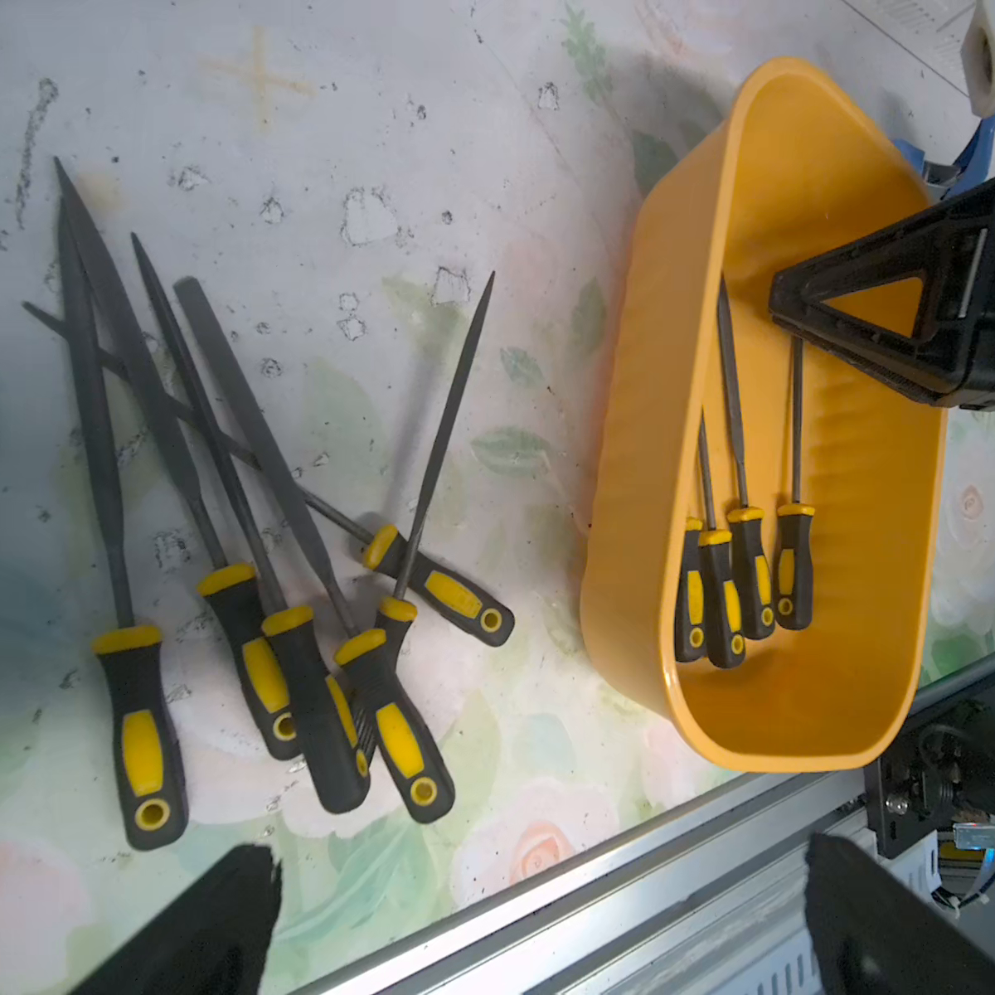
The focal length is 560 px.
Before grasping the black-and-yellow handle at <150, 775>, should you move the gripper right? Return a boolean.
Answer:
false
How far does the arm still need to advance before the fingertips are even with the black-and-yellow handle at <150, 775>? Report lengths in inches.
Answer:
1.9 in
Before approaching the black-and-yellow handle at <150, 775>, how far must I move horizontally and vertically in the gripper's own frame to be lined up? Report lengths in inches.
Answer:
left: 4.4 in, down: 1.8 in
